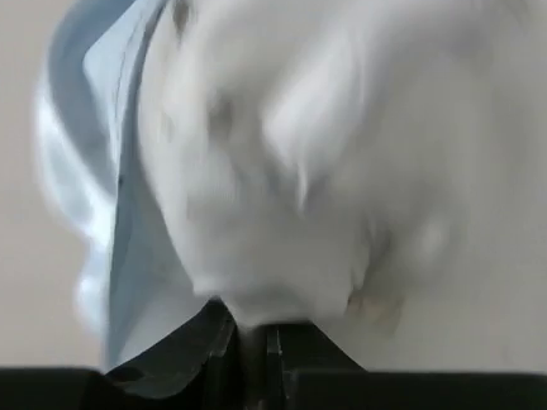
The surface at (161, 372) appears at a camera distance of 3.0 in.
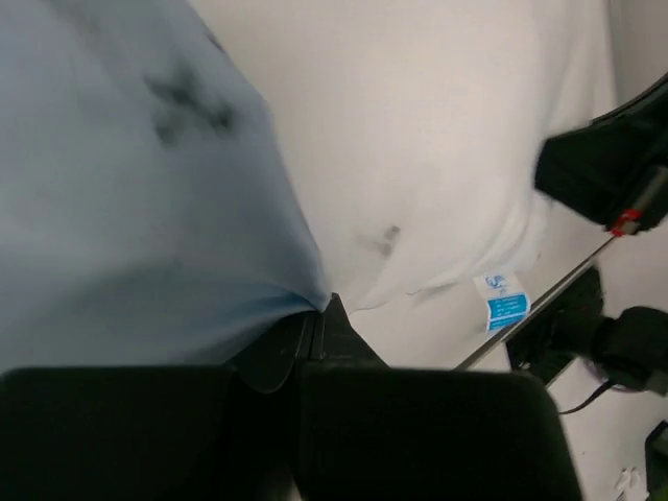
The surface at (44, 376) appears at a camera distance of 1.3 in.
